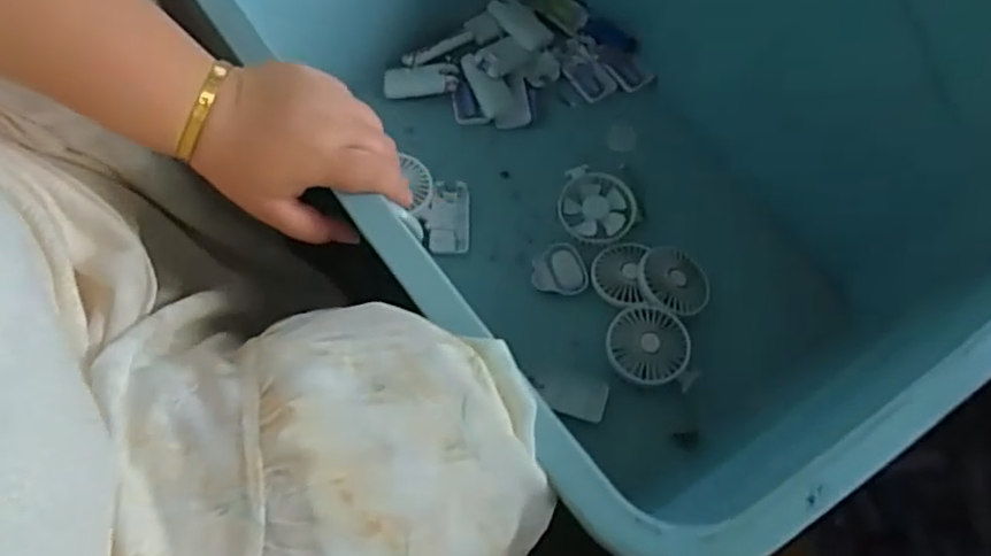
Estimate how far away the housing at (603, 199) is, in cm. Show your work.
Edges: (557, 205), (638, 205)
Real size ~ 9.7 cm
Apparent size = 638 - 557 = 81 px
Focal length ~ 730 px
Distance from the camera = focal length * real size / apparent size = 730 * 9.7 / 81 = 87.4 cm
